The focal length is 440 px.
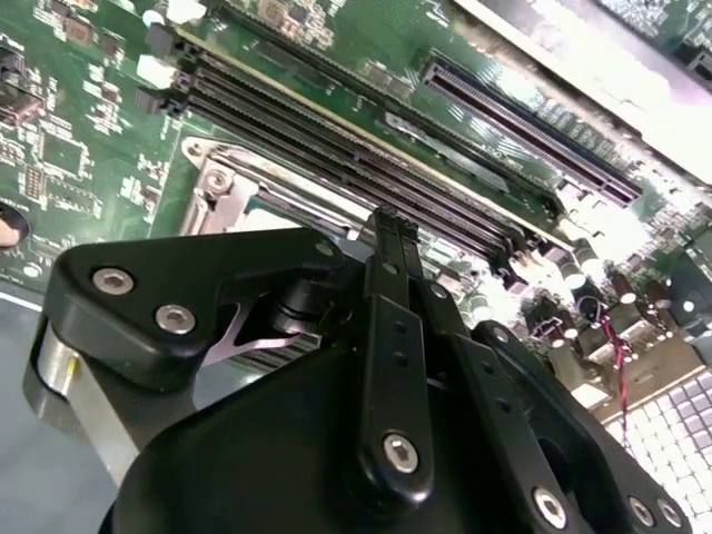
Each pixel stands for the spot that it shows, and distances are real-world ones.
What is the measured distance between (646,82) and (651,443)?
0.164 m

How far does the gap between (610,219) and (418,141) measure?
0.091 m

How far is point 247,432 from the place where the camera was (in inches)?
2.47

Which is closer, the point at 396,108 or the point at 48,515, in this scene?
the point at 396,108

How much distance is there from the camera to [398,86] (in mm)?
145

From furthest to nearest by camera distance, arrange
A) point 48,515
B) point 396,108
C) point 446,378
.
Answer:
point 48,515, point 396,108, point 446,378

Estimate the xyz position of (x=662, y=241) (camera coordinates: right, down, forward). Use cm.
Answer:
(12.6, -0.9, 17.9)

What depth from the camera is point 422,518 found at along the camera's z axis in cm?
6.1

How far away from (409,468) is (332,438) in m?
0.013

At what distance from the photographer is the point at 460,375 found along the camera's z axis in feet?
0.291

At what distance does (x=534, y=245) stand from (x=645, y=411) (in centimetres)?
9.2

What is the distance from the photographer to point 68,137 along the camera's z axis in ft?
0.541

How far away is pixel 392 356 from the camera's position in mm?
81

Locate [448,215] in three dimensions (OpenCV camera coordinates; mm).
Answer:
(37, -19, 172)

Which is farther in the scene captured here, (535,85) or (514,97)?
(514,97)

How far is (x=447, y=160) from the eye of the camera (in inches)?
5.43

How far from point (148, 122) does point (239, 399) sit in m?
0.130

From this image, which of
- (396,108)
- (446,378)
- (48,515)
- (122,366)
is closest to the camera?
(122,366)

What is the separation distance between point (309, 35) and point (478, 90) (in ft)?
0.182

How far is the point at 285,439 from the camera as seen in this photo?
0.212ft

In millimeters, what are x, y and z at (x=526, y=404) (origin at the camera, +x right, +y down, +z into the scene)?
(40, 32, 101)

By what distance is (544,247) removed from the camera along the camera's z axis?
6.43 inches

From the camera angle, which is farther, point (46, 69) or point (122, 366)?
point (46, 69)
